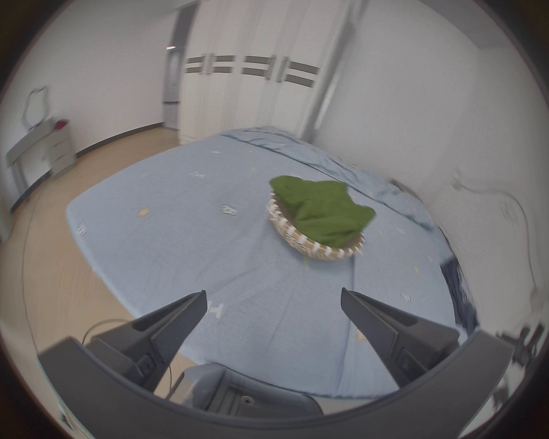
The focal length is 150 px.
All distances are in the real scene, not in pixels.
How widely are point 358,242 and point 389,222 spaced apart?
18.92 inches

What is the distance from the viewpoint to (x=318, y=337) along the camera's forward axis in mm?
226

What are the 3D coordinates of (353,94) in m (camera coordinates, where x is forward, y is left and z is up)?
(1.188, -0.858, 1.364)

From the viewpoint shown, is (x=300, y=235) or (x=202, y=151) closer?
(x=300, y=235)

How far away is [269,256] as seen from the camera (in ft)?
1.10

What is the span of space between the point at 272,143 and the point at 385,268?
887 millimetres

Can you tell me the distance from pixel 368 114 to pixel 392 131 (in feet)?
1.13

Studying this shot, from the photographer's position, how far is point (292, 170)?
2.401 feet

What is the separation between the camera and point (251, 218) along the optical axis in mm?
412

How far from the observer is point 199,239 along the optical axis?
31.8cm

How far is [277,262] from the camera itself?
330mm

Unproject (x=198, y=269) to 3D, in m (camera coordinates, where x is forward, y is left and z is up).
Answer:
(0.268, 0.153, -0.099)

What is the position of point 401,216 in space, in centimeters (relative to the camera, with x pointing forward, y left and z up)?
(75.3, -79.4, 2.0)

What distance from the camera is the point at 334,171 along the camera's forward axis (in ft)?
2.73

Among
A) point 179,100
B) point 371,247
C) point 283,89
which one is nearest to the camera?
point 371,247

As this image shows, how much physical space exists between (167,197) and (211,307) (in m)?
0.34

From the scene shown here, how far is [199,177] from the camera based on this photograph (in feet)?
1.62

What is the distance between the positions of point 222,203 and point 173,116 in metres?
3.04

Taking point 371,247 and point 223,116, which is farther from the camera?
point 223,116

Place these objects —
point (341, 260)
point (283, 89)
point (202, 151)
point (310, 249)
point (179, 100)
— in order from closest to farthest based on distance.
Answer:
point (310, 249), point (341, 260), point (202, 151), point (283, 89), point (179, 100)

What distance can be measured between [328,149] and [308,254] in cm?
174.5

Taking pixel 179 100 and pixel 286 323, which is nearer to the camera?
pixel 286 323

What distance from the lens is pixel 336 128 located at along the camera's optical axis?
1486 millimetres
